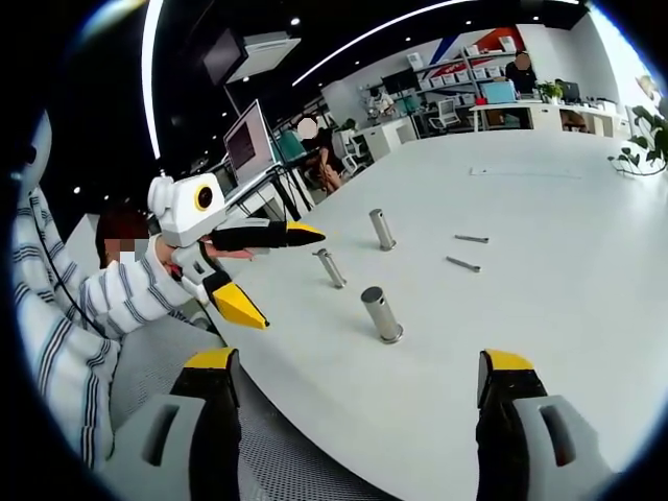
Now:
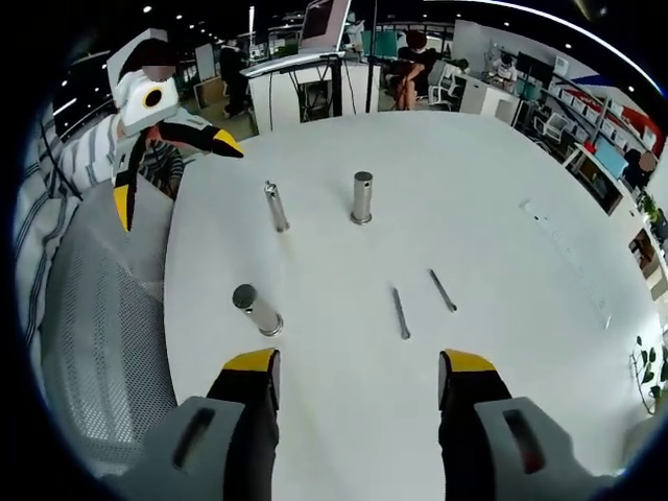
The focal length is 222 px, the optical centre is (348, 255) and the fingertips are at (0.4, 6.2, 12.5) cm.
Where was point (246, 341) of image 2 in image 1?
[384, 358]
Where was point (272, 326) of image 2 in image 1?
[395, 331]
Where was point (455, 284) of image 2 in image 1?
[475, 230]
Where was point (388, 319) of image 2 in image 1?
[459, 271]
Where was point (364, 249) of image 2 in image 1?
[408, 258]
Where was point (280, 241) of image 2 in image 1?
[346, 293]
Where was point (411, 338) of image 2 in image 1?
[481, 269]
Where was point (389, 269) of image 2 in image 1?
[433, 253]
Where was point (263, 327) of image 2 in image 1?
[389, 335]
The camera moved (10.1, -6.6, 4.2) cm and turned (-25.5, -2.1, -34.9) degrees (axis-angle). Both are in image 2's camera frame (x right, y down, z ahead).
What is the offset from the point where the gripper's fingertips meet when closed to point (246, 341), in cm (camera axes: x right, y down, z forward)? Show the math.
In image 1: (384, 358)
Lens distortion: too large to triangulate
Depth: about 18.2 cm
Right of the camera: about -9.6 cm
Down from the camera: about 8.2 cm
Offset = (right, down, depth) - fingertips = (-9.6, 8.2, 18.2) - (0.4, 6.2, 12.5) = (-10.0, 2.0, 5.7) cm
Between the fingers? no
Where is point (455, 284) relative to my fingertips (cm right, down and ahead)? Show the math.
In image 1: (475, 230)
Lens distortion: too large to triangulate
Depth: about 22.0 cm
Right of the camera: about 11.6 cm
Down from the camera: about 3.2 cm
Offset = (right, down, depth) - fingertips = (11.6, 3.2, 22.0) - (0.4, 6.2, 12.5) = (11.2, -3.0, 9.5) cm
Between the fingers? no
